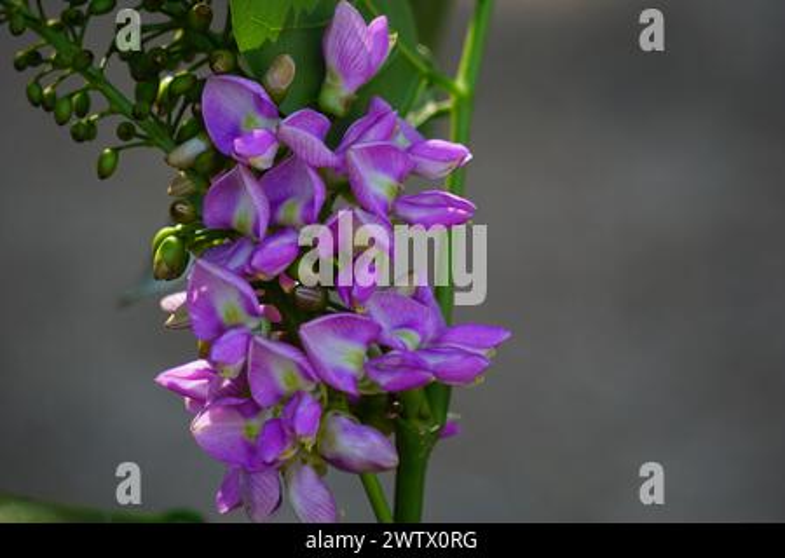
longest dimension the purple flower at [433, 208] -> 1.4 centimetres
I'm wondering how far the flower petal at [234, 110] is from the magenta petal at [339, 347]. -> 4.6 centimetres
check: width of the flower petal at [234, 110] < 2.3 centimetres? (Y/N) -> Y
